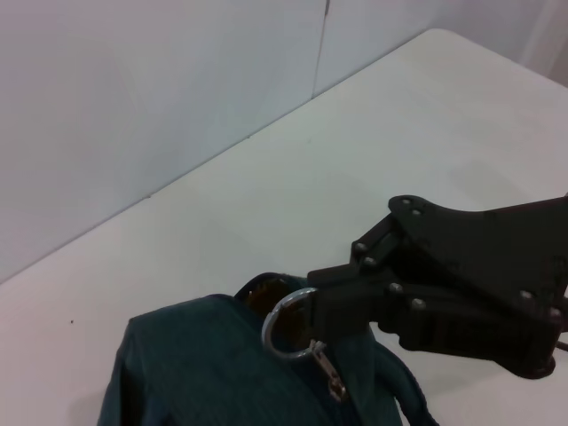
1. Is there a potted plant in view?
No, there is no potted plant in view.
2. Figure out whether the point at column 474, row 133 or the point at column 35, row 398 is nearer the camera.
The point at column 35, row 398
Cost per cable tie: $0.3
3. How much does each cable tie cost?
$0.3 each
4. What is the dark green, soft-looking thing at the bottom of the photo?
It looks like a piece of dark green fabric, perhaps a bag or a garment.
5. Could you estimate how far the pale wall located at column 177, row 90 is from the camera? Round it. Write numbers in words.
Forty-five centimetres
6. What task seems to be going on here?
The gripper seems to be taking hold of or handling a dark fabric item.
